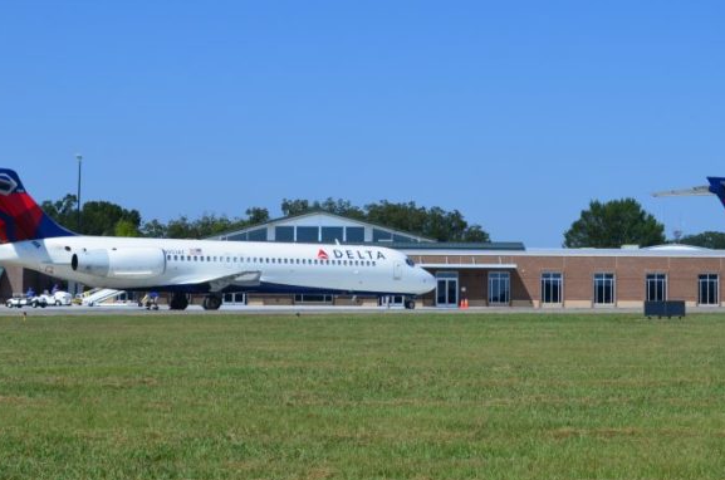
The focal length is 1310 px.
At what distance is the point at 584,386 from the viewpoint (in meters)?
20.0

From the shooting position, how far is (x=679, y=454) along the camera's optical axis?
12.5 metres

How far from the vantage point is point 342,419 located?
15.7 m

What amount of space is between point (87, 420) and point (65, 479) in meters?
4.32

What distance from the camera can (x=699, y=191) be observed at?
7299 cm

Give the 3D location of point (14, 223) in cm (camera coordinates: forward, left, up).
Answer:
(6124, 1602, 79)

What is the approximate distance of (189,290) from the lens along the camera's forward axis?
6747 cm

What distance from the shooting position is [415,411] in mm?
16401

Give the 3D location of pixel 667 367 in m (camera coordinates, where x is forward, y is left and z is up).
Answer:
(23.90, -5.62, -2.35)

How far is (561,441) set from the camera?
13587mm

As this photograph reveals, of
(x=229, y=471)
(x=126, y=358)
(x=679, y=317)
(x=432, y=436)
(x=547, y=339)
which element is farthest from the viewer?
(x=679, y=317)

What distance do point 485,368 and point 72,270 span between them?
137ft

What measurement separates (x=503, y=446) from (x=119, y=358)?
14.9 m

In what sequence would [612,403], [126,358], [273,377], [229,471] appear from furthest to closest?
1. [126,358]
2. [273,377]
3. [612,403]
4. [229,471]

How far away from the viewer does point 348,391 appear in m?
19.3

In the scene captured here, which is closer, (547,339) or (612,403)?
(612,403)

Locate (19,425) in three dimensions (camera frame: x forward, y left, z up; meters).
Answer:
(15.13, 3.88, -2.10)

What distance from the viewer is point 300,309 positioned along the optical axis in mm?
67579

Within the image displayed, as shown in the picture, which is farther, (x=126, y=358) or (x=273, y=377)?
(x=126, y=358)

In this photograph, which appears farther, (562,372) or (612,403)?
(562,372)

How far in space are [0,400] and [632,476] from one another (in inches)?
390

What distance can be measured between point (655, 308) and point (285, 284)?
22.5 m

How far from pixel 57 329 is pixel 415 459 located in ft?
100
